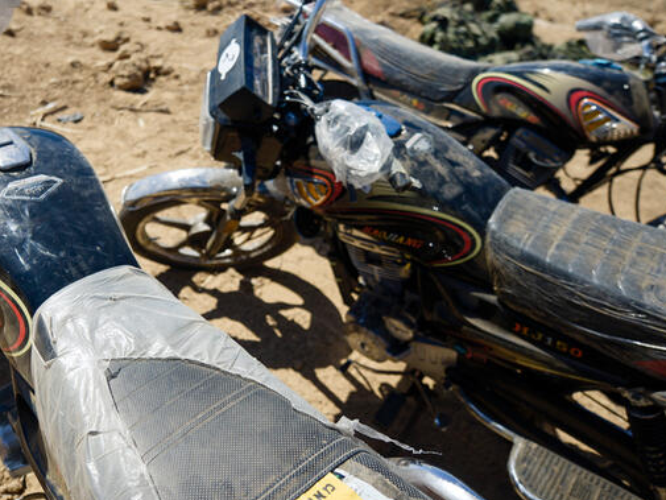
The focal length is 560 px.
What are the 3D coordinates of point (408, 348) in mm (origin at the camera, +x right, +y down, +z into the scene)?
(275, 383, 2342)

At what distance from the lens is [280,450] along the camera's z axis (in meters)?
1.23

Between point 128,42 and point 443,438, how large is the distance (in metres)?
5.03

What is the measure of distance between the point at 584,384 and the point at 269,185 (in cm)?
146

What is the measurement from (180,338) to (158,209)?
1.47 metres

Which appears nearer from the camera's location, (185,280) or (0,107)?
(185,280)

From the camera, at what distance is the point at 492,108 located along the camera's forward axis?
3.47 m

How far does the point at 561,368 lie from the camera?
2.09m

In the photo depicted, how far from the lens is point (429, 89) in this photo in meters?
3.54

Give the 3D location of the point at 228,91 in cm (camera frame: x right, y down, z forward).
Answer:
(-41, -61, 206)

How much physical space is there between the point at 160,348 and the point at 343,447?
1.66 ft

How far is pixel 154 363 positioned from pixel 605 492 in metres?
1.56

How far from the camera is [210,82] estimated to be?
230cm

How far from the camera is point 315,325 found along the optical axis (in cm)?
330

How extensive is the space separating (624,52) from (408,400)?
251 cm

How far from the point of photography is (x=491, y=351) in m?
2.24

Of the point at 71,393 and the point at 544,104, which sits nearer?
the point at 71,393

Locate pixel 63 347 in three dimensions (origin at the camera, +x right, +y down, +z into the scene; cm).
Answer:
(-70, 25, 138)

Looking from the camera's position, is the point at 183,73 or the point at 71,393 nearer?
the point at 71,393

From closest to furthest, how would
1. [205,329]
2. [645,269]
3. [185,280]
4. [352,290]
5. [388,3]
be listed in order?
1. [205,329]
2. [645,269]
3. [352,290]
4. [185,280]
5. [388,3]

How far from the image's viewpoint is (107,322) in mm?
1430

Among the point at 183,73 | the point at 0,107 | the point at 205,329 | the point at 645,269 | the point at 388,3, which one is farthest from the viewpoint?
the point at 388,3

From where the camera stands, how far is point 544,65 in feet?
11.1
